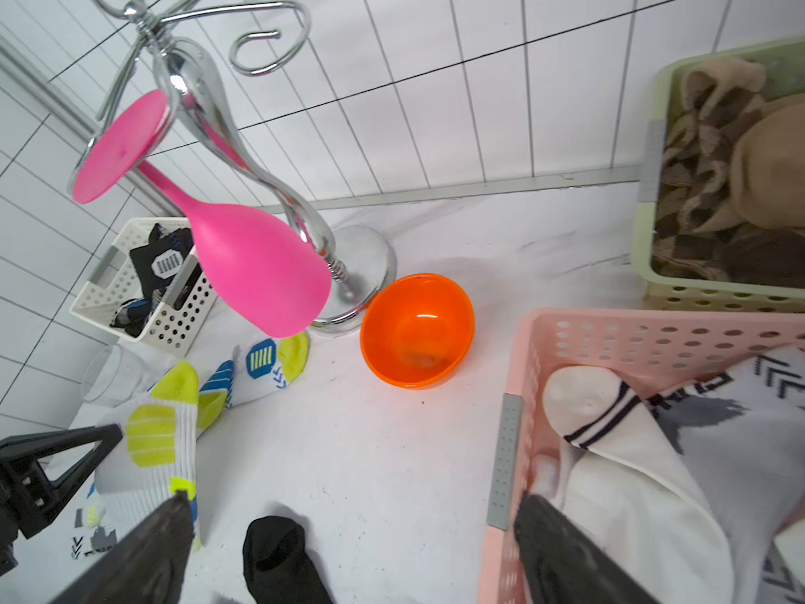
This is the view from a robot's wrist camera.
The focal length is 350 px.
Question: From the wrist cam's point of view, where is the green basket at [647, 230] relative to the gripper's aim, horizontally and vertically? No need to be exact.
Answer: 211 millimetres to the right and 26 millimetres up, then it's aligned.

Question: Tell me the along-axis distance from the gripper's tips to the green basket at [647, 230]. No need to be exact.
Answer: Approx. 191 millimetres.

